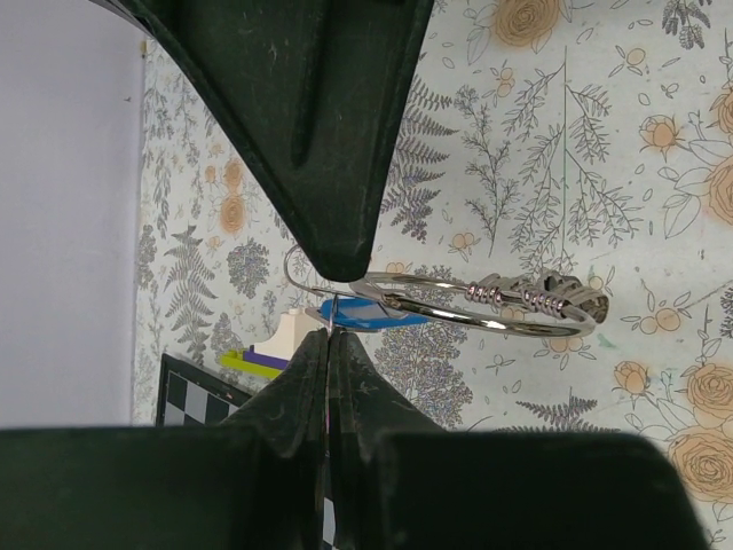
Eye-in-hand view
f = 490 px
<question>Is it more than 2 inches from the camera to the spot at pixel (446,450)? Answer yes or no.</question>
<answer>No.</answer>
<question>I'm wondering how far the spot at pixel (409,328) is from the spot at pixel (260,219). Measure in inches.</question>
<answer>roughly 7.5 inches</answer>
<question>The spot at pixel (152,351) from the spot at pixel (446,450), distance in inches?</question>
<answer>Just about 24.4 inches.</answer>
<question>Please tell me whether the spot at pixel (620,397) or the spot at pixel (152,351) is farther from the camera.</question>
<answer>My answer is the spot at pixel (152,351).</answer>
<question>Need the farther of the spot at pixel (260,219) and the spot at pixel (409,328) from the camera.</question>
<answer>The spot at pixel (260,219), by depth.</answer>
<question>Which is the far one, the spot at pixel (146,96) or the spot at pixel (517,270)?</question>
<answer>My answer is the spot at pixel (146,96).</answer>
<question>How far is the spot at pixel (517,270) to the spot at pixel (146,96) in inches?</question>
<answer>About 19.8 inches apart.</answer>
